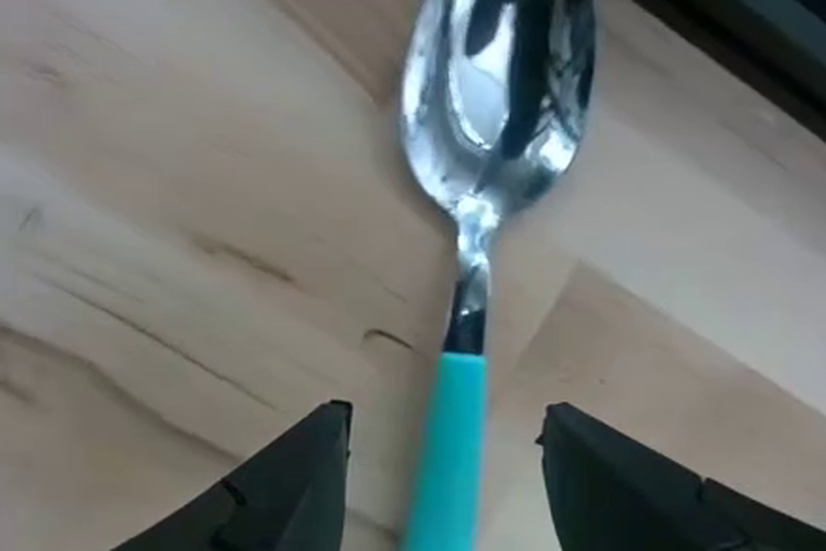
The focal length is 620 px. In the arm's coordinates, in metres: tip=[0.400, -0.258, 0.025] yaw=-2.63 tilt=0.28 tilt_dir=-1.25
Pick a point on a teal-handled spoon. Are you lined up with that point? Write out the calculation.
Teal-handled spoon: at (464, 240)
Spot straight below the gripper: (444, 407)
Offset right in the image ≈ 0.005 m
Offset up in the image ≈ 0.035 m
Image right, in the arm's axes = (cos(yaw), sin(yaw)) = (cos(-2.63), sin(-2.63)) = (-0.872, -0.490)
Image up, in the arm's axes = (-sin(yaw), cos(yaw)) = (0.490, -0.872)
Move = offset right × image right + offset up × image up = 0.005 × (-0.872, -0.490) + 0.035 × (0.490, -0.872) = (0.013, -0.033) m
Goal = tip + move = (0.400, -0.258) + (0.013, -0.033) = (0.413, -0.291) m
Length of the move = √(0.013² + (-0.033)²) = 0.035 m
Lined up (within 0.02 m)? 0.035 ≥ 0.02, so no
